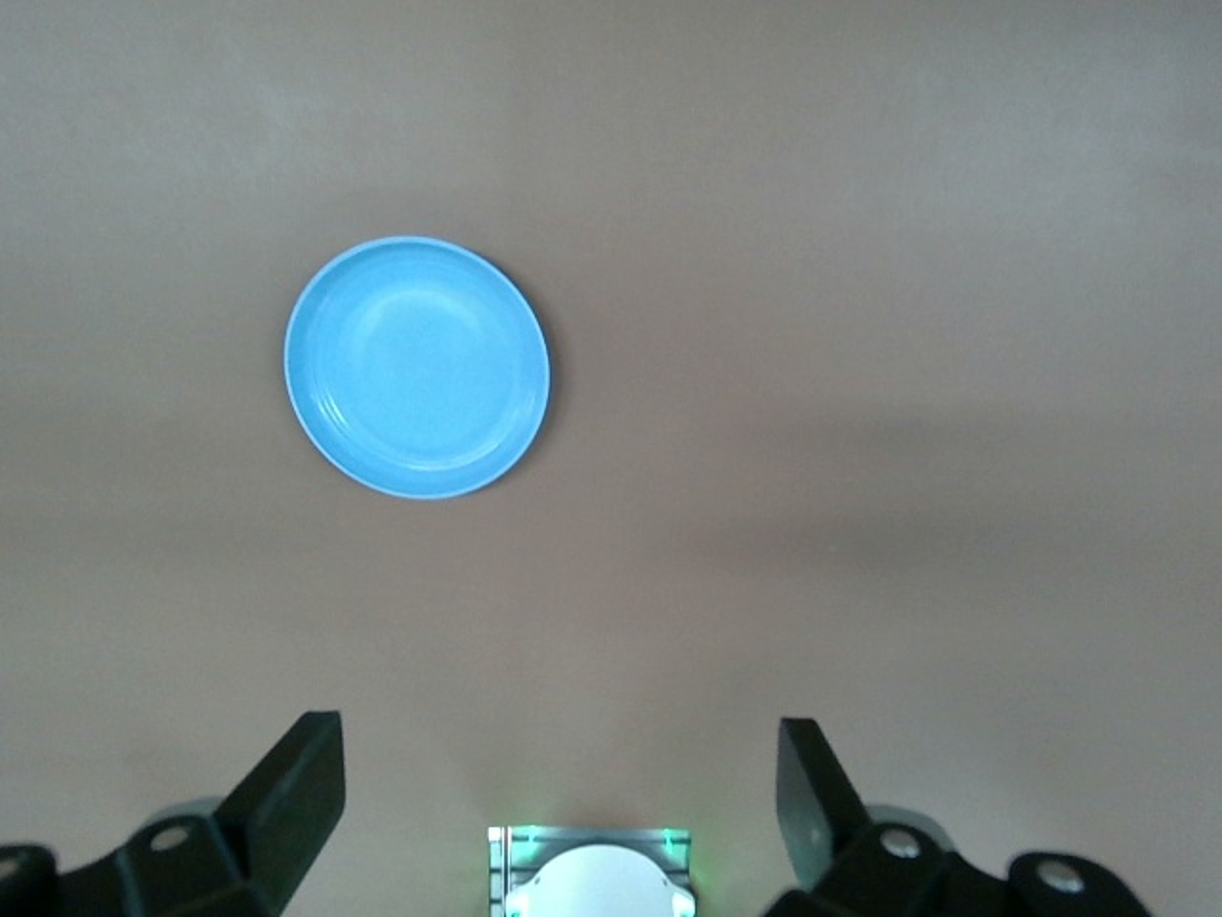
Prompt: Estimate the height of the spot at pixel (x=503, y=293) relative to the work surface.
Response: 1.7cm

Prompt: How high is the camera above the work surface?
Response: 57.9cm

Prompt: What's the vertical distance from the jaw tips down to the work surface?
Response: 43.9cm

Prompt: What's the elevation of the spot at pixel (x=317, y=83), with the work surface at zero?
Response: 0.0cm

